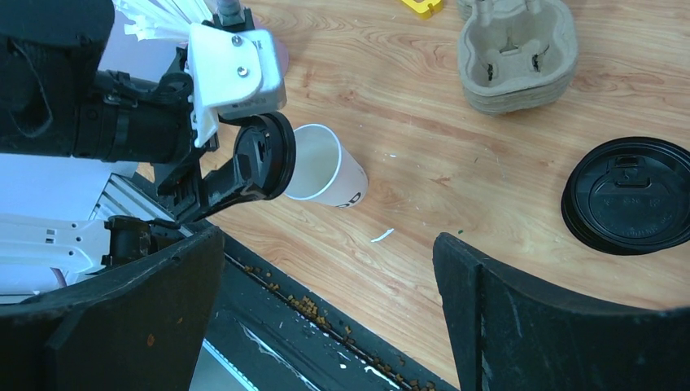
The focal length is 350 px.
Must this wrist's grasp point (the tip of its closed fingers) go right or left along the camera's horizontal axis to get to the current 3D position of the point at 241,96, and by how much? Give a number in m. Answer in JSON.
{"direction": "left", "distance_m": 0.048}

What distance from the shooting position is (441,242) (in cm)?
13.6

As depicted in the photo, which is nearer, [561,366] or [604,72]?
[561,366]

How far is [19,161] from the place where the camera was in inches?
24.75

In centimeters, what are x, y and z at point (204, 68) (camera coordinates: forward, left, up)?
(18.4, 7.3, 6.6)

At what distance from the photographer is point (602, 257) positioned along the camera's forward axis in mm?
339

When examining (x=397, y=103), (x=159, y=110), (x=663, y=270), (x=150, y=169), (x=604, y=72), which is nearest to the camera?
(x=159, y=110)

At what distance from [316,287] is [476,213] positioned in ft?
0.74

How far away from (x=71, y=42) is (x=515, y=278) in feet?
0.60

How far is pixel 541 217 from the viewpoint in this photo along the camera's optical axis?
37.1cm

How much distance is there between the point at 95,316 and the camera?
72mm

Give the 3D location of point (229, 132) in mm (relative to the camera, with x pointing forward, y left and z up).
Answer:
(620, 200, 109)

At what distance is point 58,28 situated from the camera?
0.454ft

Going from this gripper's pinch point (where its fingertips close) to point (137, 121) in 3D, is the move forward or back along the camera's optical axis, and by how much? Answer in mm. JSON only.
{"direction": "forward", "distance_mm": 67}

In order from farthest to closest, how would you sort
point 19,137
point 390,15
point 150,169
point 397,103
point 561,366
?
point 150,169
point 390,15
point 397,103
point 19,137
point 561,366

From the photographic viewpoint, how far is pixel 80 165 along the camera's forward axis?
2.324ft

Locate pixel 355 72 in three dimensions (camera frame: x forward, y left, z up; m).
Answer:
(0.527, -0.022, 0.183)

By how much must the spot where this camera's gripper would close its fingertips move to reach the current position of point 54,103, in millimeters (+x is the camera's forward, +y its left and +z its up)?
(20, 135, 62)

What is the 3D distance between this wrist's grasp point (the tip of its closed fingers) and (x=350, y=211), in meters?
0.33

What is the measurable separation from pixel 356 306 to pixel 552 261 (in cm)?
22.6

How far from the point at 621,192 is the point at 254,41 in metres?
0.30

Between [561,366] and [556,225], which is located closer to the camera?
[561,366]

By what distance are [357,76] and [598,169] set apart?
13.33 inches

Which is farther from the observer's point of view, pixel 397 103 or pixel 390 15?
pixel 390 15

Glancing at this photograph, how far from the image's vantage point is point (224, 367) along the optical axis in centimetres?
50.5

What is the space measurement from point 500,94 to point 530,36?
0.300ft

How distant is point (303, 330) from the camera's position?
46.6 centimetres
